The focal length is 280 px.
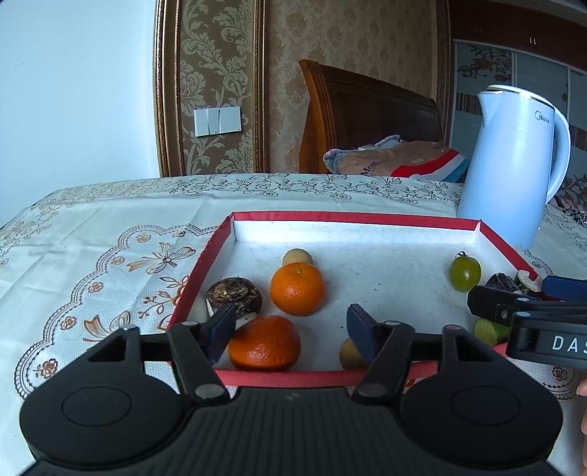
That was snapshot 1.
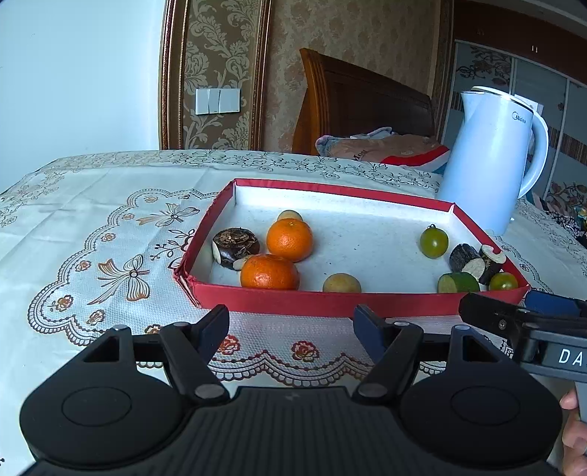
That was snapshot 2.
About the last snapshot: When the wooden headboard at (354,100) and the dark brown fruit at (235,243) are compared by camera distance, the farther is the wooden headboard.
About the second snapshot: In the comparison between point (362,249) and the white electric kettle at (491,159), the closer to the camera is point (362,249).
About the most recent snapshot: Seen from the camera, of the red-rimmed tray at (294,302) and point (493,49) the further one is point (493,49).
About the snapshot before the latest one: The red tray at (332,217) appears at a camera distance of thirty centimetres.
